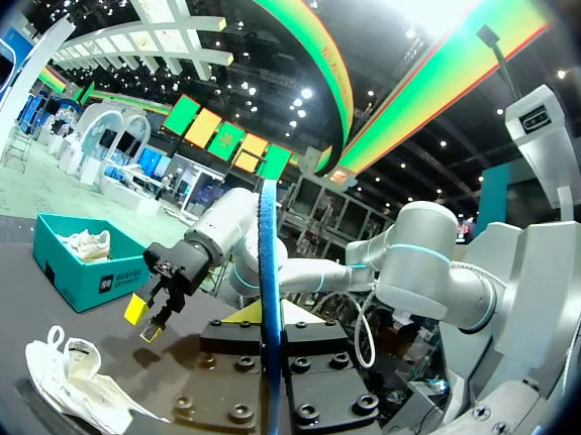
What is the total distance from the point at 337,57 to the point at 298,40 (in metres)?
1.089

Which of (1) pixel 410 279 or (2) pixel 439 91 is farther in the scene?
(2) pixel 439 91

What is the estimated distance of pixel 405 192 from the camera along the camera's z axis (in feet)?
22.939

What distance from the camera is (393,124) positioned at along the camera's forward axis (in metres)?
4.131

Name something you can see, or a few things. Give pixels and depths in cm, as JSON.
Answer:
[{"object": "insole", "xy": [266, 314], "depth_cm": 8.6}]

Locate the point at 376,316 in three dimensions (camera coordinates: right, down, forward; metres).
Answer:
(1.072, 1.213, 2.293)

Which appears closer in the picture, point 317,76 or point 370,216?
point 370,216

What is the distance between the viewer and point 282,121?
671.4 centimetres

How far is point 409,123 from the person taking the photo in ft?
12.558

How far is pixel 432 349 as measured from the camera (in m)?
1.275

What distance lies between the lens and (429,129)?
166.91 inches

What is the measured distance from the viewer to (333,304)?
2228mm

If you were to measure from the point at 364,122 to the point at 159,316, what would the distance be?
6.000m

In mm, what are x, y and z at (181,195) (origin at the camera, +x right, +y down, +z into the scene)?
(-3412, -715, 6089)

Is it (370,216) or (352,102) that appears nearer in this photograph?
(370,216)

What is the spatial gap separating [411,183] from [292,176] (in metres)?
4.191

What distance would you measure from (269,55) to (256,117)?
2892mm

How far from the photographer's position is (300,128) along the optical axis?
6708 mm
